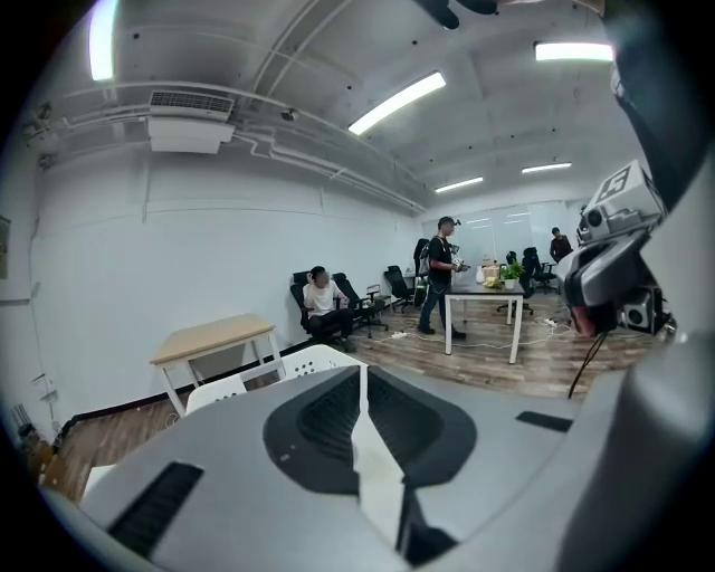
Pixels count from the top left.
1. What's the camera's distance to the spot at (327, 144)? Answer in m.
2.26
2. Report the depth value at the spot at (511, 282). Answer in m.
1.31
3. Tell me how far into the scene the spot at (280, 201) sits, measured from the camera. Answer in m.
2.28
4. Tell me the distance from the viewpoint to the spot at (407, 184). Answer in m.
4.57
5. What distance is the spot at (468, 339) from the camera at? Answer in m.
1.98
6. i need the depth for the spot at (280, 341)
Answer in m.
2.25
